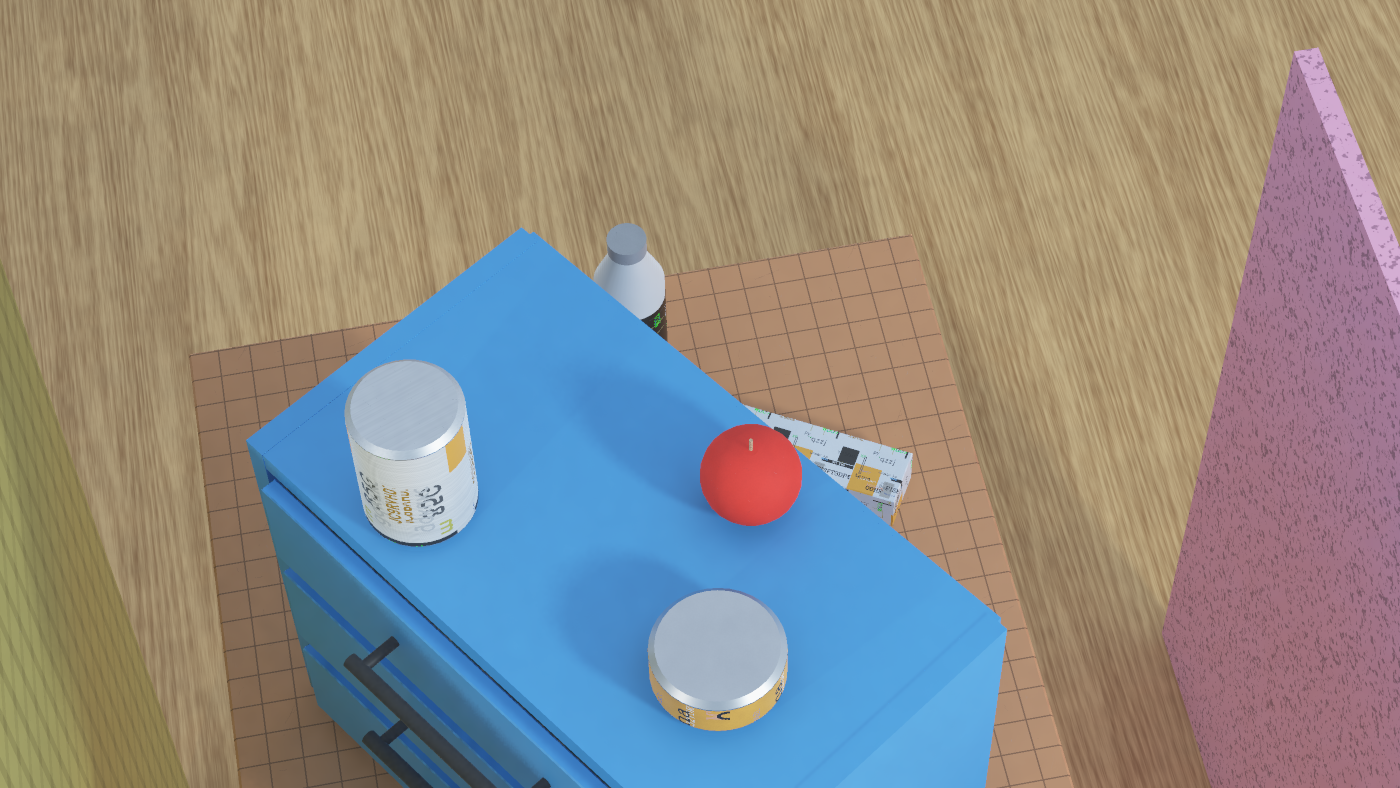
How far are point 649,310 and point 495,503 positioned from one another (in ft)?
1.30

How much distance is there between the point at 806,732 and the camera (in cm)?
180.0

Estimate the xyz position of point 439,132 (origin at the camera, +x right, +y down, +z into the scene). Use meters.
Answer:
(-0.309, -0.311, 3.518)

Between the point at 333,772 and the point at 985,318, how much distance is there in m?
1.38

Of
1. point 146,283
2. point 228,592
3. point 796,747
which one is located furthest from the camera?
point 146,283

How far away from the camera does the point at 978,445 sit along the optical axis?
3257 millimetres

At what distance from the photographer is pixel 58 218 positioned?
3456 mm

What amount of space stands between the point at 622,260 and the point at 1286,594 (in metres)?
0.76

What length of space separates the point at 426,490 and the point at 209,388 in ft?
1.91

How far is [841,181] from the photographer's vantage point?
3.47m

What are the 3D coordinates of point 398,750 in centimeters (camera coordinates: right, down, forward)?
(-21.2, 25.0, 208.0)

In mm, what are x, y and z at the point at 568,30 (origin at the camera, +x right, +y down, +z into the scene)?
(-160, -442, 3603)

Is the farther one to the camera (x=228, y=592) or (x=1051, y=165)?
(x=1051, y=165)

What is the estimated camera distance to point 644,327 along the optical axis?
6.466 feet

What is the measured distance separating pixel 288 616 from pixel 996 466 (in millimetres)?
1192

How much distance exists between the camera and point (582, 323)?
6.475ft

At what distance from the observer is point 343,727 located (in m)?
2.16

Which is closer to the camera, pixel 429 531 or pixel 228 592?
pixel 429 531

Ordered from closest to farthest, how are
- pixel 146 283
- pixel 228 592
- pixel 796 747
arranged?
1. pixel 796 747
2. pixel 228 592
3. pixel 146 283

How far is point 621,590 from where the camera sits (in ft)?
6.10

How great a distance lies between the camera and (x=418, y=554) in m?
1.88

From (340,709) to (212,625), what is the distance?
104.9 cm
